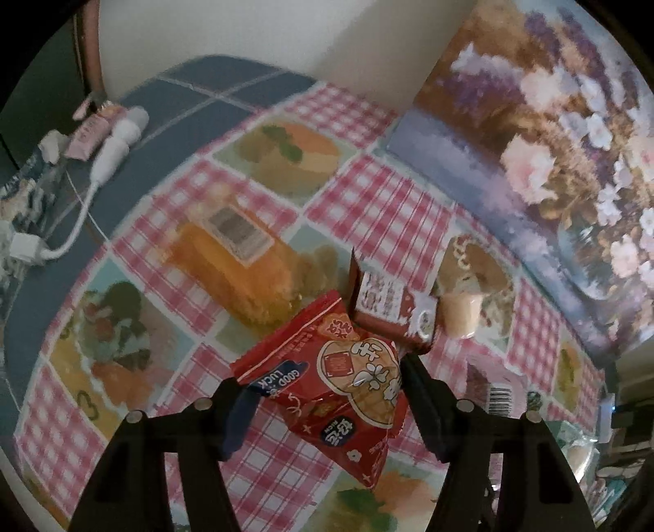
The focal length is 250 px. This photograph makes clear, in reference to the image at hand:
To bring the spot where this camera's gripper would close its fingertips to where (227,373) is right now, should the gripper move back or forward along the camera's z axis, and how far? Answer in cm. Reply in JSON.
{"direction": "forward", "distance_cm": 2.1}

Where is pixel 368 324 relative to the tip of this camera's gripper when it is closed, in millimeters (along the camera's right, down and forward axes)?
(25, -10, 33)

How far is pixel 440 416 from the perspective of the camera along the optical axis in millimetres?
69

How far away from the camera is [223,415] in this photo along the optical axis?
0.070 m

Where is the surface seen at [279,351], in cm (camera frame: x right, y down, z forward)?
(-2.0, 2.5, 9.4)

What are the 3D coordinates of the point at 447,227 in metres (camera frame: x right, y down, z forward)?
(0.126, -0.065, 0.245)

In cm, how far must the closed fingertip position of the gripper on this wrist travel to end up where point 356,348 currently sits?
3.1

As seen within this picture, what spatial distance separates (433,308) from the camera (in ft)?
0.589

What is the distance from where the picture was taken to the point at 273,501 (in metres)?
0.125

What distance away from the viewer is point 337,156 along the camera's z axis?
245 millimetres

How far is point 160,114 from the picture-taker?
216 millimetres

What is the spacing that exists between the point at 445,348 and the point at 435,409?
14.2 centimetres

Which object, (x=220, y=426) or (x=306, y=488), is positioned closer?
(x=220, y=426)

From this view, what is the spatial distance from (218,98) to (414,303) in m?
0.351

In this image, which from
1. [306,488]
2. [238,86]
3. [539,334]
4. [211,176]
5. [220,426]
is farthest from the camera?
[238,86]

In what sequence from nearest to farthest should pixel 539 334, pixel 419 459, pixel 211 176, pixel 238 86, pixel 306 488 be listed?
pixel 306 488 → pixel 419 459 → pixel 211 176 → pixel 539 334 → pixel 238 86

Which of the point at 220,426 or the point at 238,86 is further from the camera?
the point at 238,86

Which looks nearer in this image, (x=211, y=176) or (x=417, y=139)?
(x=211, y=176)

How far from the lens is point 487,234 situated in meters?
0.267

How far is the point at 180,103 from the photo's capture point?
23.0 centimetres

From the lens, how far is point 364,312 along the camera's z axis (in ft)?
0.539

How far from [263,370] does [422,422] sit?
0.063 m

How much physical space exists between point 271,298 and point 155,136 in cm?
26.2

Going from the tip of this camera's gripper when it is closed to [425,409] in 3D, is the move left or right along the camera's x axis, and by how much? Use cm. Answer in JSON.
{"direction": "right", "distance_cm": 3.5}

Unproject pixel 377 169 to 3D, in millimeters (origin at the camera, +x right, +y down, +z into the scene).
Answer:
(51, -129, 251)

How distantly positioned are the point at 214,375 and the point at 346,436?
10.1 centimetres

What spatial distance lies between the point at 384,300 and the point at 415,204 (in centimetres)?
13.2
